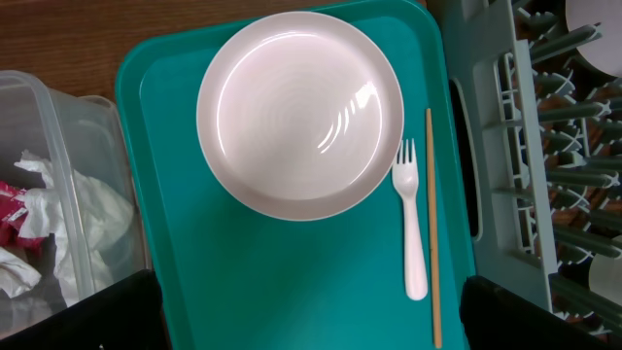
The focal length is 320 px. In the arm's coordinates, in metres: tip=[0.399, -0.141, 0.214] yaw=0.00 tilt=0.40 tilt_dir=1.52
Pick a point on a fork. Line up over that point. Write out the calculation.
Fork: pixel (404, 173)
Spot straight below the gripper: (305, 197)
Offset right in the image ≈ 0.096 m
Offset up in the image ≈ 0.024 m
Image right, in the arm's axes = (cos(yaw), sin(yaw)) = (cos(0.00), sin(0.00)) = (1.000, 0.000)
Image up, in the arm's axes = (-sin(yaw), cos(yaw)) = (0.000, 1.000)
Move = offset right × image right + offset up × image up = 0.096 × (1.000, 0.000) + 0.024 × (0.000, 1.000) = (0.096, 0.024) m
Goal = tip + move = (0.399, -0.141) + (0.096, 0.024) = (0.495, -0.117) m
Length of the move = √(0.096² + 0.024²) = 0.099 m
Lined up already (within 0.02 m)? 0.099 ≥ 0.02, so no
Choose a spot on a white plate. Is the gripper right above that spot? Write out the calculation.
White plate: pixel (301, 106)
Spot straight below the gripper: (305, 197)
Offset right in the image ≈ -0.005 m
Offset up in the image ≈ 0.087 m
Image right, in the arm's axes = (cos(yaw), sin(yaw)) = (cos(0.00), sin(0.00)) = (1.000, 0.000)
Image up, in the arm's axes = (-sin(yaw), cos(yaw)) = (0.000, 1.000)
Move = offset right × image right + offset up × image up = -0.005 × (1.000, 0.000) + 0.087 × (0.000, 1.000) = (-0.005, 0.087) m
Goal = tip + move = (0.399, -0.141) + (-0.005, 0.087) = (0.394, -0.054) m
Length of the move = √((-0.005)² + 0.087²) = 0.087 m
Lined up (within 0.02 m)? 0.087 ≥ 0.02, so no
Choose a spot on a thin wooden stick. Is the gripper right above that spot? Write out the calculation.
Thin wooden stick: pixel (429, 113)
Spot straight below the gripper: (305, 197)
Offset right in the image ≈ 0.119 m
Offset up in the image ≈ 0.083 m
Image right, in the arm's axes = (cos(yaw), sin(yaw)) = (cos(0.00), sin(0.00)) = (1.000, 0.000)
Image up, in the arm's axes = (-sin(yaw), cos(yaw)) = (0.000, 1.000)
Move = offset right × image right + offset up × image up = 0.119 × (1.000, 0.000) + 0.083 × (0.000, 1.000) = (0.119, 0.083) m
Goal = tip + move = (0.399, -0.141) + (0.119, 0.083) = (0.518, -0.058) m
Length of the move = √(0.119² + 0.083²) = 0.145 m
Lined up (within 0.02 m)? 0.145 ≥ 0.02, so no
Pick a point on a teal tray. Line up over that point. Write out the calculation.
Teal tray: pixel (275, 283)
Spot straight below the gripper: (305, 197)
Offset right in the image ≈ -0.030 m
Offset up in the image ≈ -0.089 m
Image right, in the arm's axes = (cos(yaw), sin(yaw)) = (cos(0.00), sin(0.00)) = (1.000, 0.000)
Image up, in the arm's axes = (-sin(yaw), cos(yaw)) = (0.000, 1.000)
Move = offset right × image right + offset up × image up = -0.030 × (1.000, 0.000) + (-0.089) × (0.000, 1.000) = (-0.030, -0.089) m
Goal = tip + move = (0.399, -0.141) + (-0.030, -0.089) = (0.369, -0.230) m
Length of the move = √((-0.030)² + (-0.089)²) = 0.094 m
Lined up already (within 0.02 m)? 0.094 ≥ 0.02, so no
